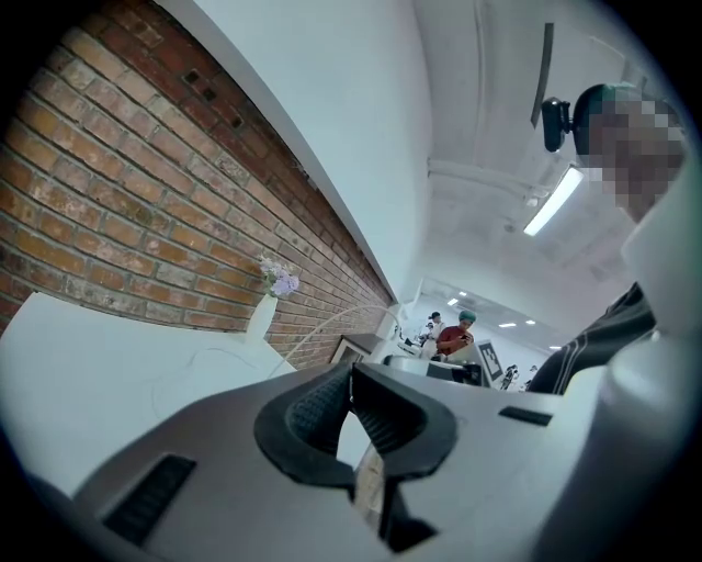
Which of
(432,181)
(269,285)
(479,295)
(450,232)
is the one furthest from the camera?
(450,232)

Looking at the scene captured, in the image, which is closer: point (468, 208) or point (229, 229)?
point (229, 229)

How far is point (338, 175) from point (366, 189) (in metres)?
0.24

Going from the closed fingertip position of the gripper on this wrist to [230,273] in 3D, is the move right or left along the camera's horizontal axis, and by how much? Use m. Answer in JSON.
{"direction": "left", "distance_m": 0.423}

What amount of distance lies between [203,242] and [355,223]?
0.65 metres

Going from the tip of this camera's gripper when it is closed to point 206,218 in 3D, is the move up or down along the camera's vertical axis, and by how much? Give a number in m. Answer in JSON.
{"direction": "up", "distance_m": 0.236}

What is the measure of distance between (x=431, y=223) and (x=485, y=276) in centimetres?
150.2

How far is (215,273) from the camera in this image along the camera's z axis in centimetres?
45.4

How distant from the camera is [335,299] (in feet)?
3.94

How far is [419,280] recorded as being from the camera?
10.280ft

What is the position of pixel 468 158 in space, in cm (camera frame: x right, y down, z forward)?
(147.3, -153.7, 152.3)

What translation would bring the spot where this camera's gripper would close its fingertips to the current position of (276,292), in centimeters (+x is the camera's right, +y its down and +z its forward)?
(-26.0, -1.6, 42.8)

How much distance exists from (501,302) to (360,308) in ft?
9.49

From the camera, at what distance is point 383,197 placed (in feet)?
3.12

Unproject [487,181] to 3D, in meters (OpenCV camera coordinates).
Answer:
(1.496, -1.096, 1.344)

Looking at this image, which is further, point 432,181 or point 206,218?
point 432,181

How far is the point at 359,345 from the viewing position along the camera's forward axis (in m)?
1.50

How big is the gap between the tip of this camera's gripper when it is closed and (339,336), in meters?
1.51

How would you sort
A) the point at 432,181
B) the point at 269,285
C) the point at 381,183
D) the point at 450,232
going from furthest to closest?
1. the point at 450,232
2. the point at 432,181
3. the point at 381,183
4. the point at 269,285

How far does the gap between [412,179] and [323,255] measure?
113.4cm

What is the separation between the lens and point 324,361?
1452 mm

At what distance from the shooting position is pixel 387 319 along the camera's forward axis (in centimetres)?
301.2

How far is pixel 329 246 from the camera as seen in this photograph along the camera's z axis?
928 mm

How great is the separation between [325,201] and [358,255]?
558mm

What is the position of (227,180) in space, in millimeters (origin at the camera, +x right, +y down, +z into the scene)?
(-367, -302, 382)

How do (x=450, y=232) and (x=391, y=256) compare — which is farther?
(x=450, y=232)

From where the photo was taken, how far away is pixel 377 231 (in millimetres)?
1057
